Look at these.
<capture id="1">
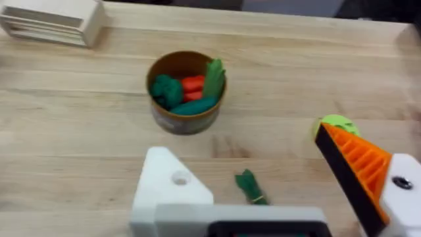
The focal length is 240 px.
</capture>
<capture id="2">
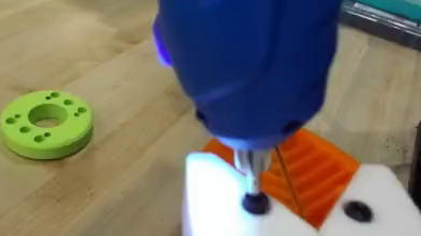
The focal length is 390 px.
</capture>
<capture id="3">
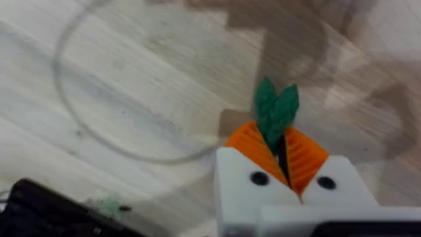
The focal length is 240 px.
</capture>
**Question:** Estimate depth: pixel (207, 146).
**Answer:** ~22.7 centimetres

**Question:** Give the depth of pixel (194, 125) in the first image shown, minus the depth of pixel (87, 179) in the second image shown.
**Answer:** 7.1 centimetres

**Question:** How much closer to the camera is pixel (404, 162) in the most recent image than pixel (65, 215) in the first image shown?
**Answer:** 17.2 centimetres

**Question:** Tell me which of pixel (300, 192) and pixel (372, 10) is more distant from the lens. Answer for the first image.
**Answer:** Pixel (372, 10)

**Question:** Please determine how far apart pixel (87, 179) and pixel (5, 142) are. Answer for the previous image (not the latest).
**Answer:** ~9.4 centimetres

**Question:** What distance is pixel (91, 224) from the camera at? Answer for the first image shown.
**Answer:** ~39.0 centimetres

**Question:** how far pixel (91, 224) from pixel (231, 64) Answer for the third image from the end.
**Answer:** ~42.3 centimetres

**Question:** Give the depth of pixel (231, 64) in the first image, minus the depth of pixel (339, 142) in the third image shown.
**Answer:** 34.6 centimetres

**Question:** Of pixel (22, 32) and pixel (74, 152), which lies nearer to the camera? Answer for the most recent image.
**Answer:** Pixel (22, 32)

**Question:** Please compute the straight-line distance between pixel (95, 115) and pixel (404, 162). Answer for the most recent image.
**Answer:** ~28.6 centimetres

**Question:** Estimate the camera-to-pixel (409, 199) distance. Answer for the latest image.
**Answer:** ~23.5 centimetres

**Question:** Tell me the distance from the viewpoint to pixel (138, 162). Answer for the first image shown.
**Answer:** ~44.0 centimetres

